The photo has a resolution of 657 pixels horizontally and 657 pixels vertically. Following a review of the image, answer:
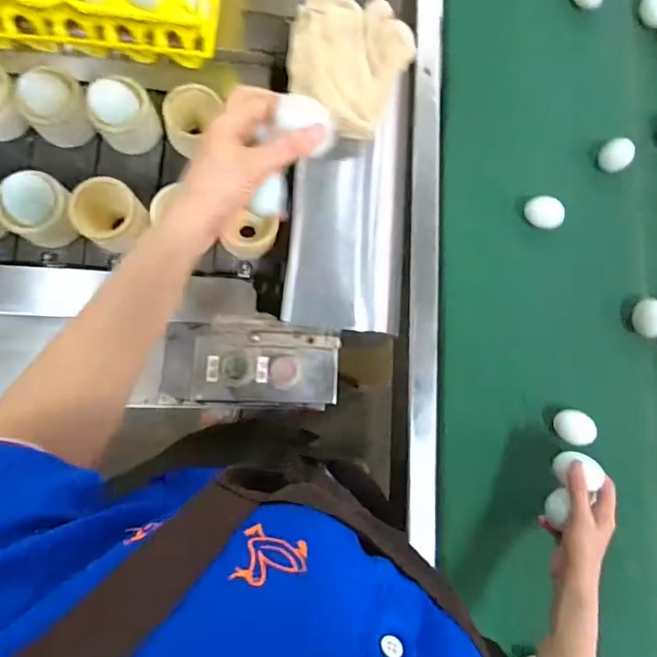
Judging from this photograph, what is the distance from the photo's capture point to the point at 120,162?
22.79 inches

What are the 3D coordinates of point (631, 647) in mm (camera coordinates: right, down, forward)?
(430, 450, 681)

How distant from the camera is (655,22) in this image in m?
0.77

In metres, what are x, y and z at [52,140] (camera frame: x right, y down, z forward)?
(-0.277, -0.194, 0.547)

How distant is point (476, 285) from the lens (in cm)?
83.7

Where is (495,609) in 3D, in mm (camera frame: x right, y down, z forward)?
(224, 369, 656)

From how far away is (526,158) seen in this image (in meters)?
0.77

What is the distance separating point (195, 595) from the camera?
216mm

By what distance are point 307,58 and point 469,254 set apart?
1.549 feet

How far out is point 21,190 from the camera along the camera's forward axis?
19.60 inches

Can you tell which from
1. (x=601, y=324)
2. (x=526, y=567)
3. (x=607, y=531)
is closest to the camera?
(x=607, y=531)

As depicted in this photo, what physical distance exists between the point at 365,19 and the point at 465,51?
0.39 m

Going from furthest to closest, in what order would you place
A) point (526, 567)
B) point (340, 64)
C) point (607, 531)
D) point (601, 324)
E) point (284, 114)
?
point (601, 324) > point (526, 567) > point (607, 531) > point (340, 64) > point (284, 114)

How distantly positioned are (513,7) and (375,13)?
435mm

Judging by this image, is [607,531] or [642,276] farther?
[642,276]

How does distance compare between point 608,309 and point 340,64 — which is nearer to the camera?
point 340,64

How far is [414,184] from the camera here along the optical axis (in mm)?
693

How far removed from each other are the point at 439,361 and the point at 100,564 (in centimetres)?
52.1

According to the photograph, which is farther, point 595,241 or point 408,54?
point 595,241

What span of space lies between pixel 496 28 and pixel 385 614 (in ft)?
2.86

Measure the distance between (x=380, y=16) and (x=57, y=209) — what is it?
0.37 metres

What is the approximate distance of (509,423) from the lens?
68.8cm

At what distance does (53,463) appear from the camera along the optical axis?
329 millimetres
